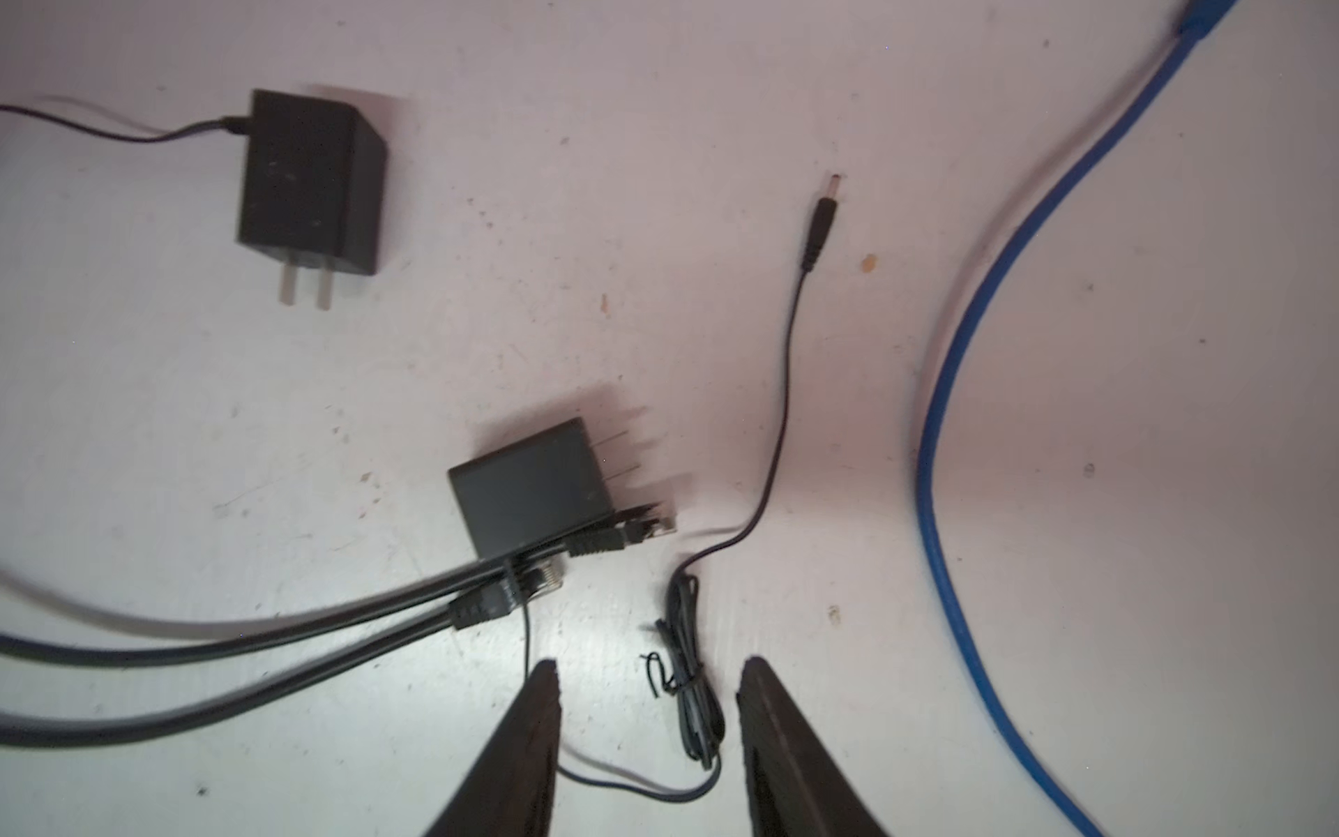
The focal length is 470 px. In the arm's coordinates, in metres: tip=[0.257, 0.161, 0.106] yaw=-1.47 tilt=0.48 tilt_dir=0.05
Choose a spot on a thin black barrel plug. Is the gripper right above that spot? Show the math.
Thin black barrel plug: at (818, 225)
Spot straight below the gripper: (631, 554)
Gap right in the image ≈ 0.075 m
Gap up in the image ≈ 0.123 m
Image right, in the arm's axes = (cos(yaw), sin(yaw)) = (cos(-1.47), sin(-1.47)) = (0.101, -0.995)
Image up, in the arm's axes = (-sin(yaw), cos(yaw)) = (0.995, 0.101)
Move = gap right * image right + gap up * image up = 0.075 * (0.101, -0.995) + 0.123 * (0.995, 0.101) = (0.130, -0.062) m
New position = tip + move = (0.257, 0.161) + (0.130, -0.062) = (0.387, 0.099) m
Distance to move = sqrt(0.130^2 + (-0.062)^2) = 0.144 m
Lined up (within 0.02 m)? 0.144 >= 0.02, so no
